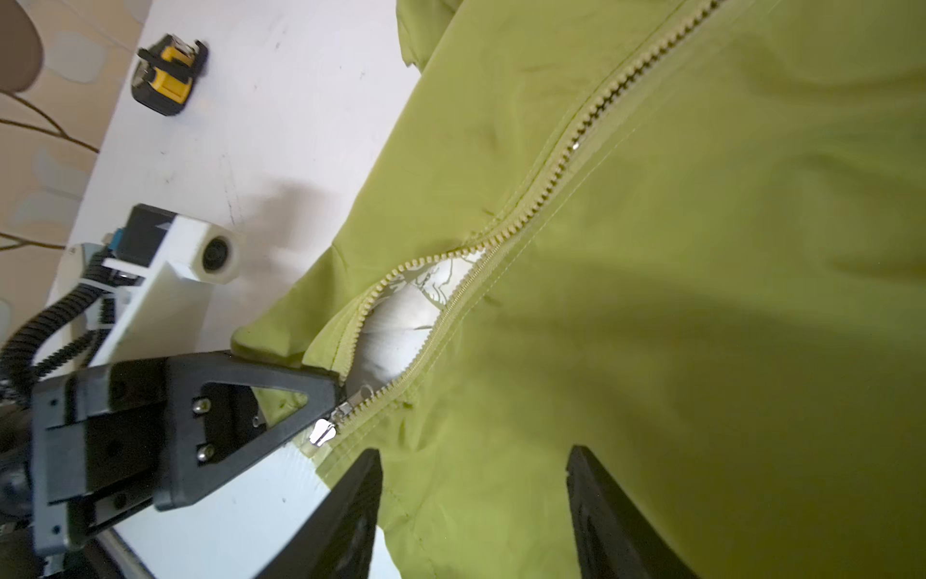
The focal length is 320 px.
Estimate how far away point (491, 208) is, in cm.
16.1
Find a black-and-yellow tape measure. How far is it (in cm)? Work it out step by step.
Pixel: (170, 75)
Edge pixels: (148, 108), (180, 40)
Apparent span = √((180 − 148)² + (108 − 40)²) = 75 px
Actual span ≈ 7.5 cm
Depth = focal length × actual span / apparent span = 320 × 7.5 / 75 = 32.0 cm
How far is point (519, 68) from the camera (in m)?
0.154
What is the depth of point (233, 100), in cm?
32.7
